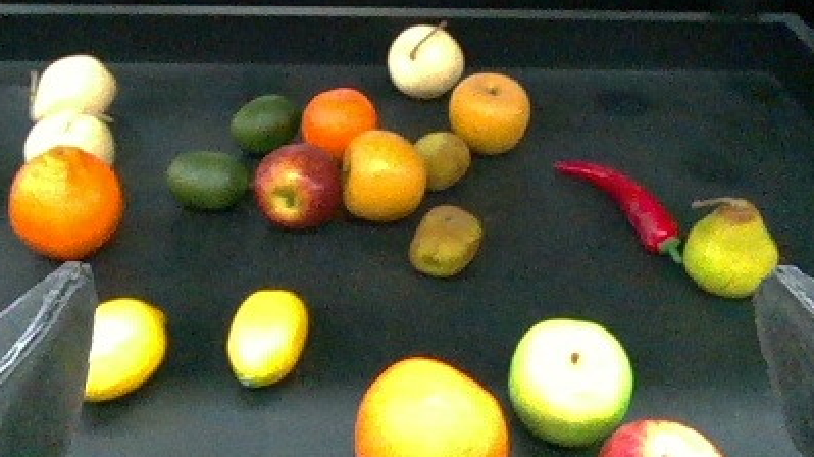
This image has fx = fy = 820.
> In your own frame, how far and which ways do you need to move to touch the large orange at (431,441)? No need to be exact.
The move is 38 millimeters to the right, 343 millimeters down and 246 millimeters forward.
